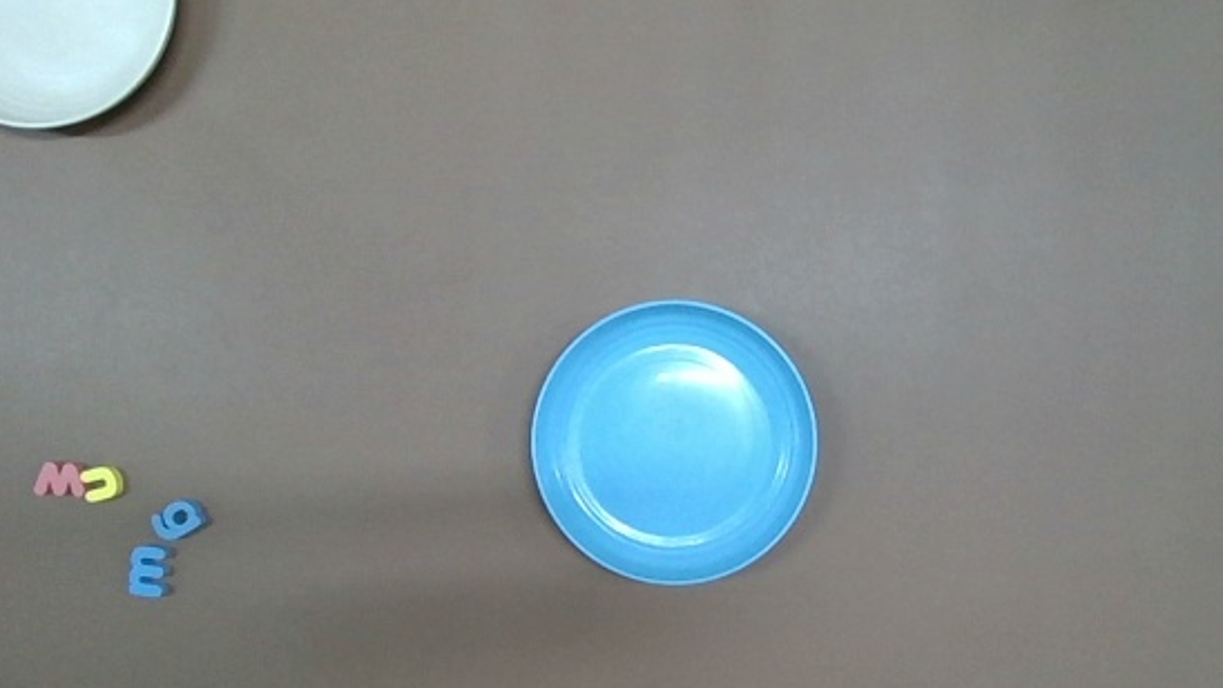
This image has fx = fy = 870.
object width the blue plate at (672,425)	0.20 metres.
